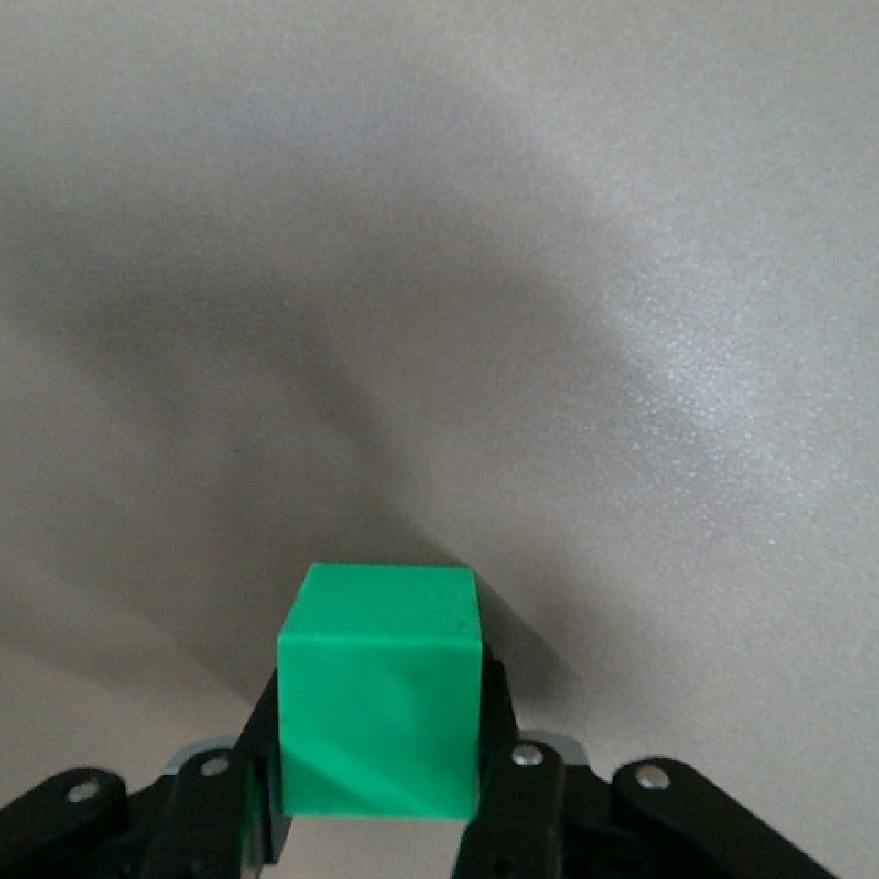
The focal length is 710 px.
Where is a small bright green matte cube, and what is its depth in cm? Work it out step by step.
Position in the image: (379, 649)
Opposite edges: (377, 815), (382, 566)
Apparent size = √((382 − 377)² + (815 − 566)²) = 249 px
Real size ≈ 4.4 cm
Depth = focal length × real size ÷ apparent size = 710 × 4.4 ÷ 249 = 12.5 cm
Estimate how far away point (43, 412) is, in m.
0.144
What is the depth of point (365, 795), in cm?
12.1
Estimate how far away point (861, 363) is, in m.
0.128
